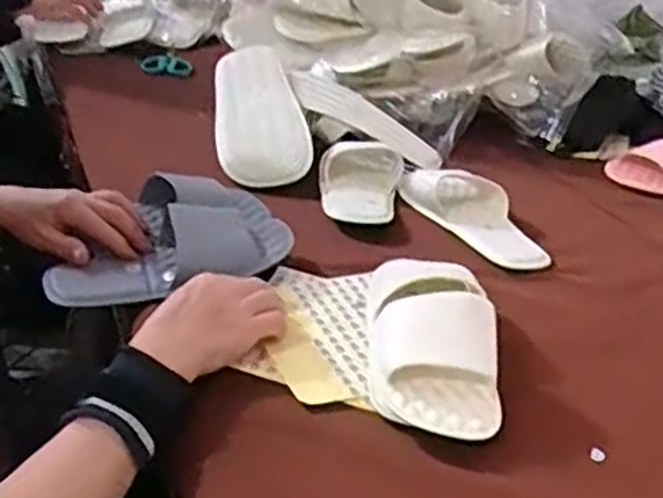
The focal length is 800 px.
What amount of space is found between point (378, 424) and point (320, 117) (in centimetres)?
51.7

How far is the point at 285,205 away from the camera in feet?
2.94

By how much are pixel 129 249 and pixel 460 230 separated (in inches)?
14.22

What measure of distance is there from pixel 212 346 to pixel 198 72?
0.74m

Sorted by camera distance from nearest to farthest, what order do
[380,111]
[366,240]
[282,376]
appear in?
1. [282,376]
2. [366,240]
3. [380,111]

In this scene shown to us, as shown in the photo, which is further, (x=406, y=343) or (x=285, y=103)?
(x=285, y=103)

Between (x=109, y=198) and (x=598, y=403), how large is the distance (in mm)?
499

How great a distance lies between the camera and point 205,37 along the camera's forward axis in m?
1.39

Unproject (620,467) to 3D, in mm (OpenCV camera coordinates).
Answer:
(216, 163, 615)

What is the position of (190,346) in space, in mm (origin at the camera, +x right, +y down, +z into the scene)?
(-109, 75, 623)

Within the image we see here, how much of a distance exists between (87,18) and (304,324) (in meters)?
0.85

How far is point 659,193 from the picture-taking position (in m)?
1.05

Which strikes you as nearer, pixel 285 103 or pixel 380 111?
pixel 285 103

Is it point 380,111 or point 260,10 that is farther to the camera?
point 260,10

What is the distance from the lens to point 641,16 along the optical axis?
100.09 inches

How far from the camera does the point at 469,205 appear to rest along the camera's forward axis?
0.94 m

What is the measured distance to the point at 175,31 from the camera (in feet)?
4.57

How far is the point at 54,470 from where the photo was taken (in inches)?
20.93

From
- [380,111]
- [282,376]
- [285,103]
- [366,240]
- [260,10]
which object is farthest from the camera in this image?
[260,10]

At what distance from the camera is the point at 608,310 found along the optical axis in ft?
2.59

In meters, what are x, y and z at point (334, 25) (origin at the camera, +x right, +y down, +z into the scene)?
(0.005, -0.378, 1.345)

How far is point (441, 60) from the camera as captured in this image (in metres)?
1.12

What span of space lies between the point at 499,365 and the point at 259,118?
0.46 m
